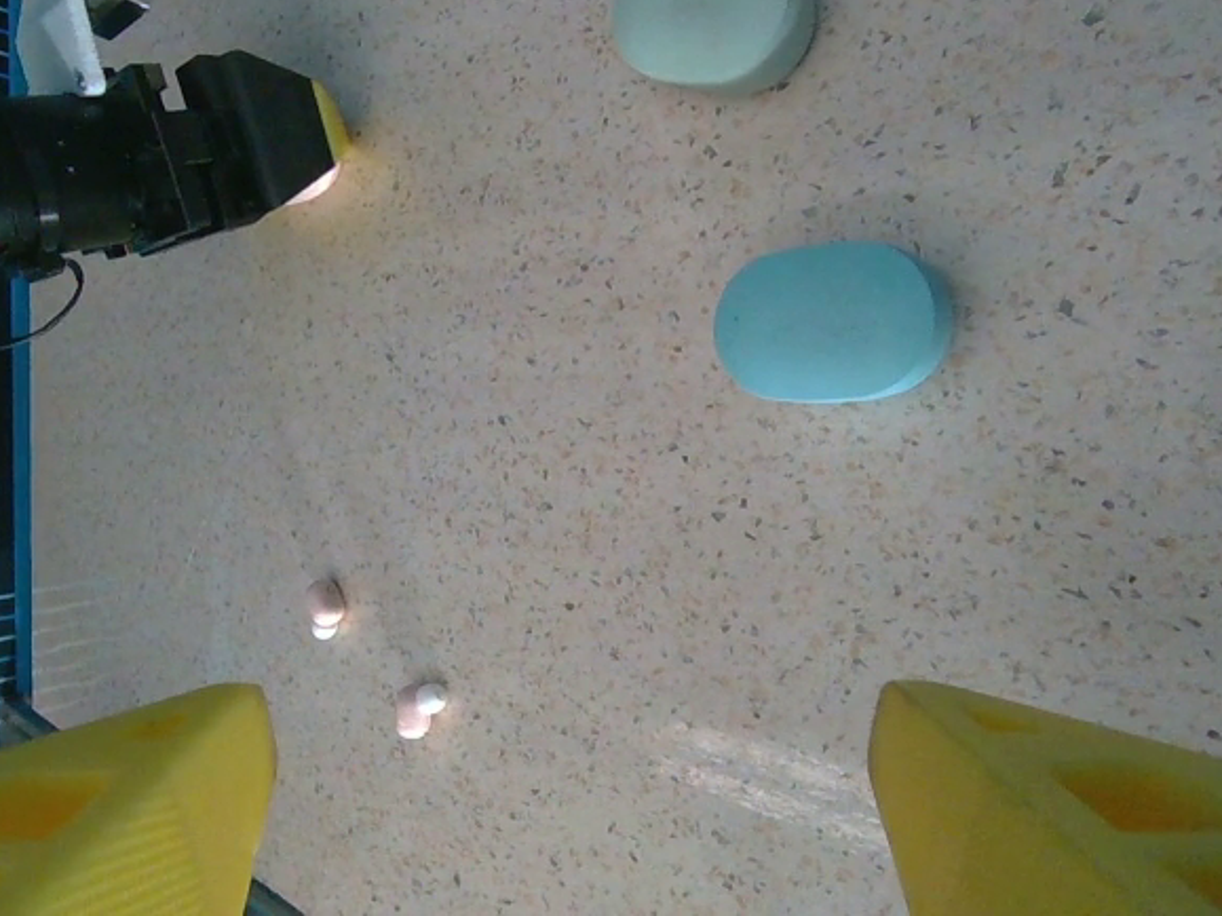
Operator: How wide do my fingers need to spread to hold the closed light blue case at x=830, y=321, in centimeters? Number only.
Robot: 4.0
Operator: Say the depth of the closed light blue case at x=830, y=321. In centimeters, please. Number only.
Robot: 20.7
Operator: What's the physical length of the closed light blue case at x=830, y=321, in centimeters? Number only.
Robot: 6.0
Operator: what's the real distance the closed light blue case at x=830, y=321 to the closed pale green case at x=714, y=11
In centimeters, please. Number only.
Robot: 9.4
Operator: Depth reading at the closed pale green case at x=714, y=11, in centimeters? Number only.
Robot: 22.7
